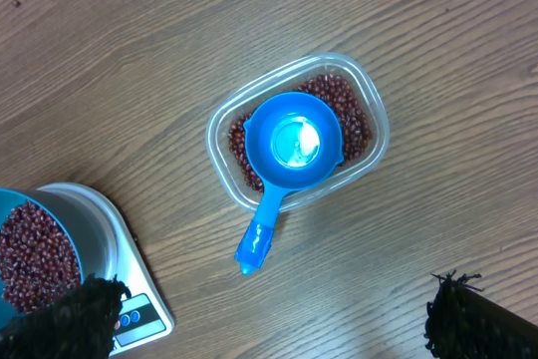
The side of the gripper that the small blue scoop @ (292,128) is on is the right.
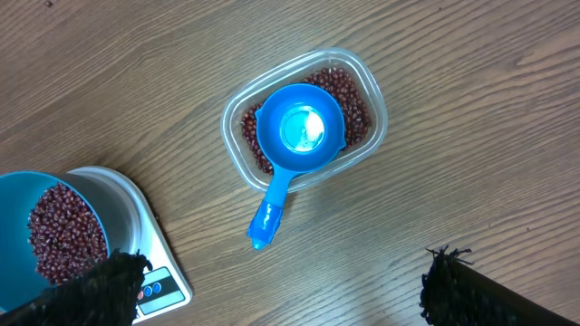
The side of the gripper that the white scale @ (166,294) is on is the left.
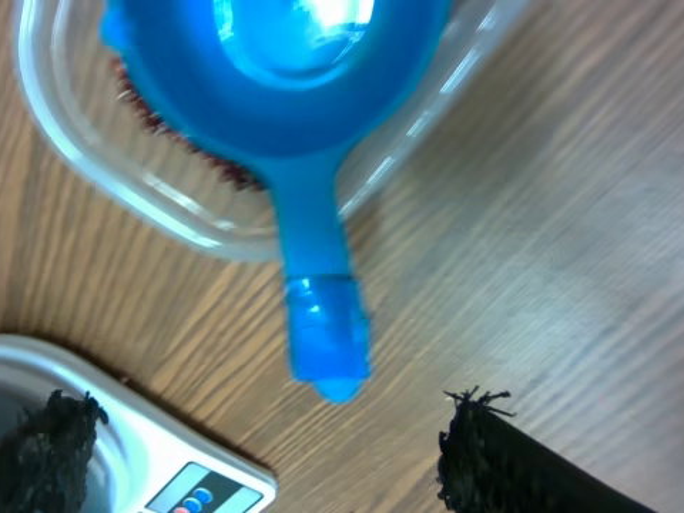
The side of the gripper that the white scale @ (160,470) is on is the left.
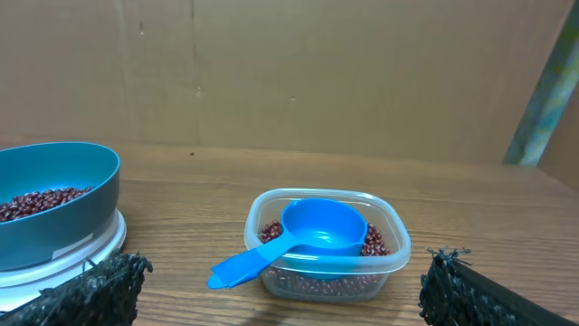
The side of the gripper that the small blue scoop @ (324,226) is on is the right.
